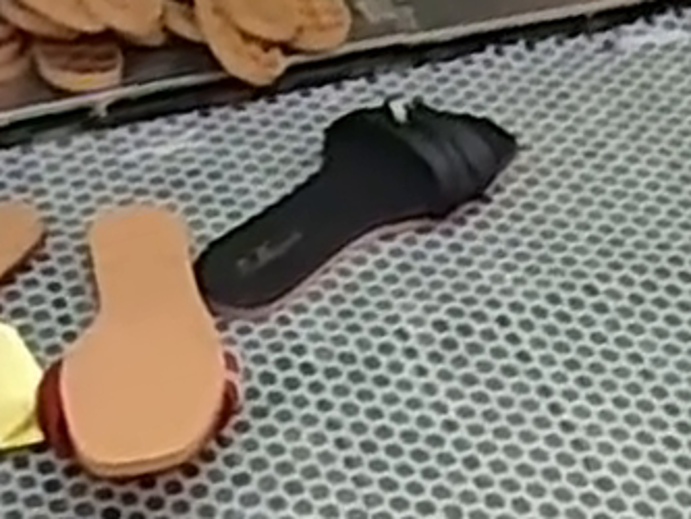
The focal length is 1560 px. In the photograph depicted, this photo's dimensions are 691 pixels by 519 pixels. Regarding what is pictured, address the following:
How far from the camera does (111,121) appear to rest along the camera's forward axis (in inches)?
44.04

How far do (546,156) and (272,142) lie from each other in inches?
7.69

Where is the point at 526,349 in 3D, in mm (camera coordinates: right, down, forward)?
(111, 55, 962)

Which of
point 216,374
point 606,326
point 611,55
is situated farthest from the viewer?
point 611,55

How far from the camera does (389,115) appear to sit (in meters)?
1.037

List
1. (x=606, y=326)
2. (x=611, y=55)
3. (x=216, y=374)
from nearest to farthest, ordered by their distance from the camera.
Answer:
(x=216, y=374), (x=606, y=326), (x=611, y=55)

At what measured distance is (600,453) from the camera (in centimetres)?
90.5

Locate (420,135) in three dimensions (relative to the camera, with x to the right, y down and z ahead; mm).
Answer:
(50, -82, 1038)

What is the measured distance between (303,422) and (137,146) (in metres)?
0.280

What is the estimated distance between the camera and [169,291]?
3.072ft

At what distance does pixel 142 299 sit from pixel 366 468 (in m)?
0.167

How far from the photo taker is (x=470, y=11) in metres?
1.341

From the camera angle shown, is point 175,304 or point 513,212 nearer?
point 175,304

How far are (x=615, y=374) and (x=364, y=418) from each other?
0.518ft

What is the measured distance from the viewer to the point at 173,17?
1.095m

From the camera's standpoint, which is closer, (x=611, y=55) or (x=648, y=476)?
(x=648, y=476)

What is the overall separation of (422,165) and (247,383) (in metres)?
0.208

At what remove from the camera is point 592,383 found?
947mm

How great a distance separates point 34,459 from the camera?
884 mm

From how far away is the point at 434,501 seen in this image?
0.877 m

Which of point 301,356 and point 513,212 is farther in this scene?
point 513,212

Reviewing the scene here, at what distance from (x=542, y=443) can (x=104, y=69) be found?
43.6 centimetres

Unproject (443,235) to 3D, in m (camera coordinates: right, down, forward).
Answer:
(0.065, -0.016, 1.037)
